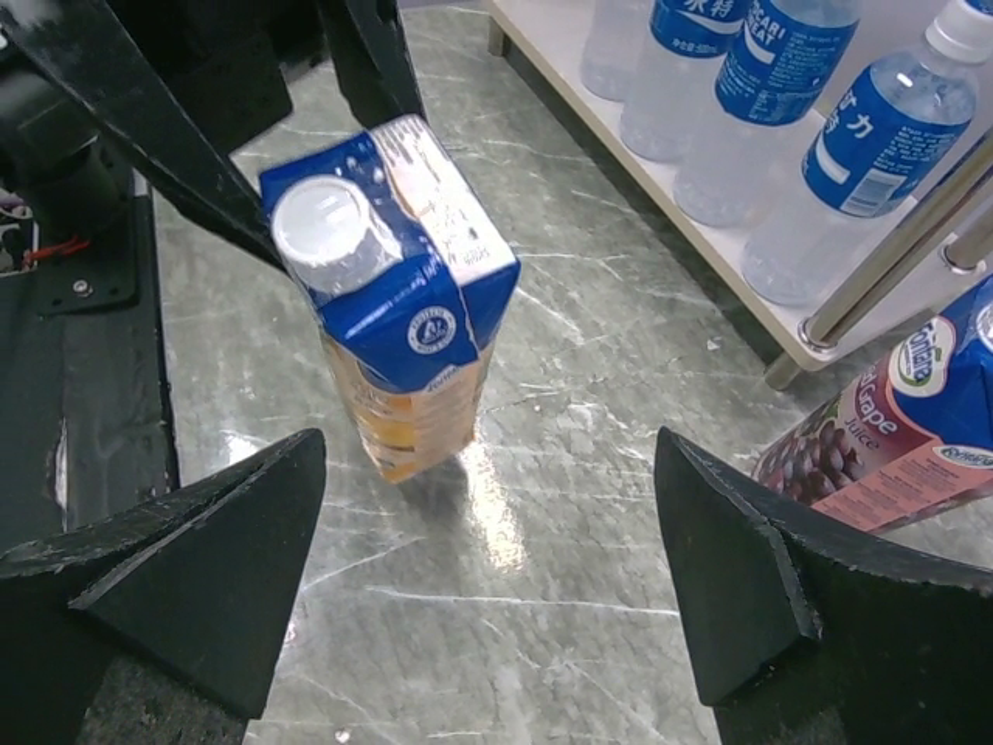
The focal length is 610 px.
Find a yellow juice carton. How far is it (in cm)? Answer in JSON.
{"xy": [405, 334], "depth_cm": 18.4}
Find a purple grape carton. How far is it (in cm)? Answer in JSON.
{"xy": [900, 427], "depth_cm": 28.3}
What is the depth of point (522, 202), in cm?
56.4
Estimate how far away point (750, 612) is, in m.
0.088
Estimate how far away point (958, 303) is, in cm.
27.9
